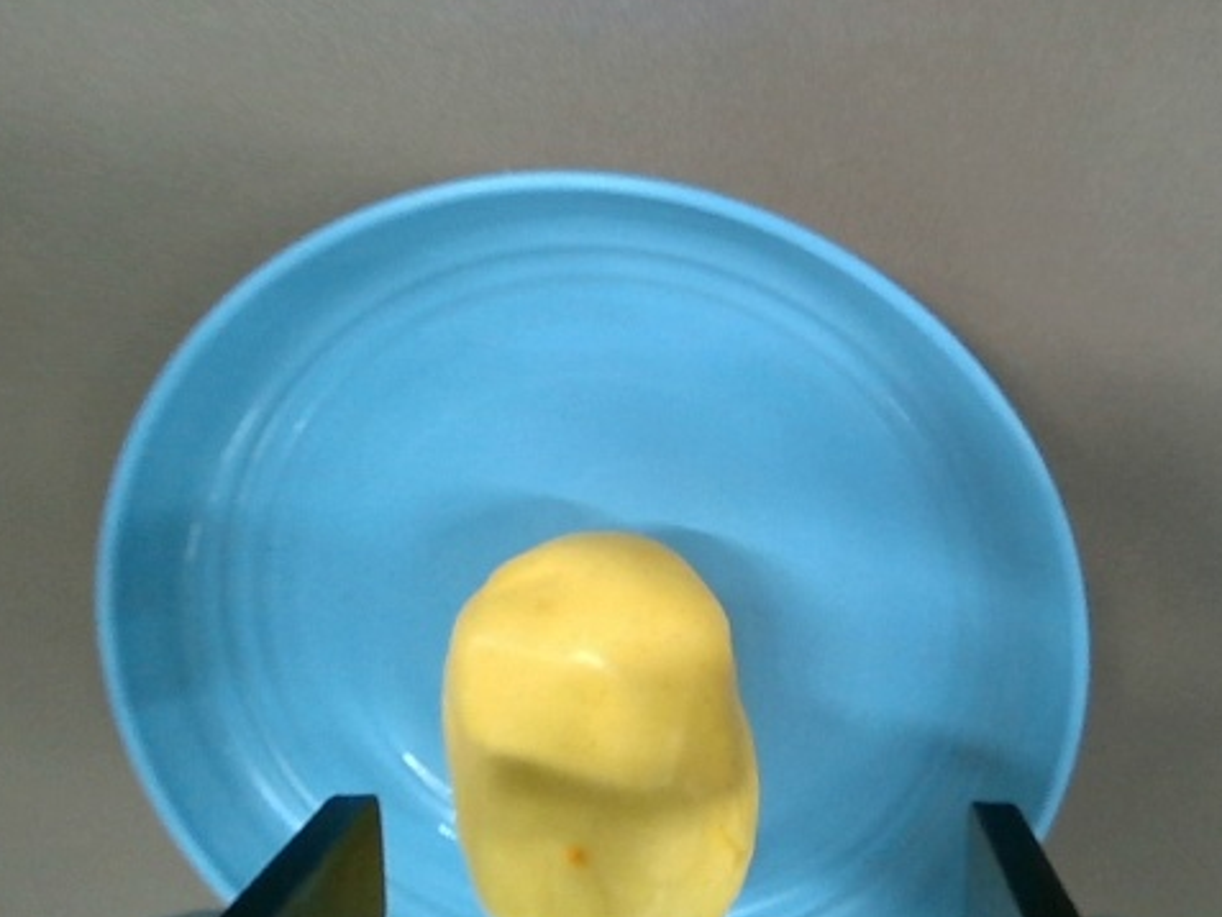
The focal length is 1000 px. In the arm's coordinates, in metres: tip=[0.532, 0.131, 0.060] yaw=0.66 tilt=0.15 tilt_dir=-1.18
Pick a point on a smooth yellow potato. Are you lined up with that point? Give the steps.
Smooth yellow potato: at (593, 708)
Spot straight below the gripper: (691, 773)
Gap right in the image ~ -0.017 m
Gap up in the image ~ 0.014 m
Image right, in the arm's axes = (cos(yaw), sin(yaw)) = (cos(0.66), sin(0.66)) = (0.790, 0.613)
Image up, in the arm's axes = (-sin(yaw), cos(yaw)) = (-0.613, 0.790)
Move = gap right * image right + gap up * image up = -0.017 * (0.790, 0.613) + 0.014 * (-0.613, 0.790) = (-0.022, 0.001) m
Goal = tip + move = (0.532, 0.131) + (-0.022, 0.001) = (0.510, 0.132) m
Length of the move = sqrt((-0.022)**2 + 0.001**2) = 0.022 m
Lined up (within 0.02 m)? 0.022 >= 0.02, so no
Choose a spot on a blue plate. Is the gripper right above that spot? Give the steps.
Blue plate: at (490, 367)
Spot straight below the gripper: (691, 773)
Gap right in the image ~ -0.043 m
Gap up in the image ~ 0.067 m
Image right, in the arm's axes = (cos(yaw), sin(yaw)) = (cos(0.66), sin(0.66)) = (0.790, 0.613)
Image up, in the arm's axes = (-sin(yaw), cos(yaw)) = (-0.613, 0.790)
Move = gap right * image right + gap up * image up = -0.043 * (0.790, 0.613) + 0.067 * (-0.613, 0.790) = (-0.075, 0.027) m
Goal = tip + move = (0.532, 0.131) + (-0.075, 0.027) = (0.457, 0.158) m
Length of the move = sqrt((-0.075)**2 + 0.027**2) = 0.080 m
Lined up (within 0.02 m)? 0.080 >= 0.02, so no
